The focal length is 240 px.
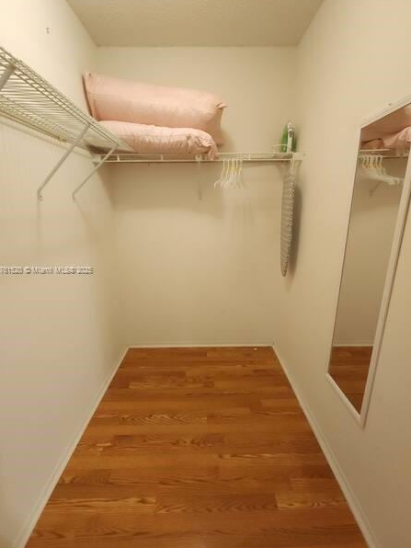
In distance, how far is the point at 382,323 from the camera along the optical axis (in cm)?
96

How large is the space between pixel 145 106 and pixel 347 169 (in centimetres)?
135

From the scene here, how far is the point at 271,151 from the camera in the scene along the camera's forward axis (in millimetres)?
1970

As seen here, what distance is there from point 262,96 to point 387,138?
1298 millimetres

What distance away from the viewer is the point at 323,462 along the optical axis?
136 cm

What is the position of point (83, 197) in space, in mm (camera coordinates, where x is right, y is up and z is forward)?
(-802, 505, 1573)

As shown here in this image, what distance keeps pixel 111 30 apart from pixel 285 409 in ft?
9.53

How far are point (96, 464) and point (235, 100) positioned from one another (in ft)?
8.67

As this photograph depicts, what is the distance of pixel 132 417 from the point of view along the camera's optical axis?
1.67 metres

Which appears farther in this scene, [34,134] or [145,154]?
[145,154]

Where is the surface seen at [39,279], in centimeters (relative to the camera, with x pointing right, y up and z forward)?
(-79, -2, 116)

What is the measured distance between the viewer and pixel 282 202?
2012 mm

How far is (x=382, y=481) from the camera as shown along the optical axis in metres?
0.97

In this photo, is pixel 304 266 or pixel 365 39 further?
pixel 304 266

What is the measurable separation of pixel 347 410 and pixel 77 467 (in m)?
1.47

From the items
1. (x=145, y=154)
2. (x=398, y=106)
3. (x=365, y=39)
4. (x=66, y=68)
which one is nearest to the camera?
(x=398, y=106)

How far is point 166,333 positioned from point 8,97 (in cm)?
201

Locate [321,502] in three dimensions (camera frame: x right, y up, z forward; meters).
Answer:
(0.56, -1.10, 1.18)

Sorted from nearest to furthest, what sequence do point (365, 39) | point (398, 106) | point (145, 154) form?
1. point (398, 106)
2. point (365, 39)
3. point (145, 154)

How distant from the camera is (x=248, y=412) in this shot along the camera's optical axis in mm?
1695

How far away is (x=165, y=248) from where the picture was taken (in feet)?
7.22

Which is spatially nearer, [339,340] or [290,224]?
[339,340]

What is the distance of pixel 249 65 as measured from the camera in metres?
1.83
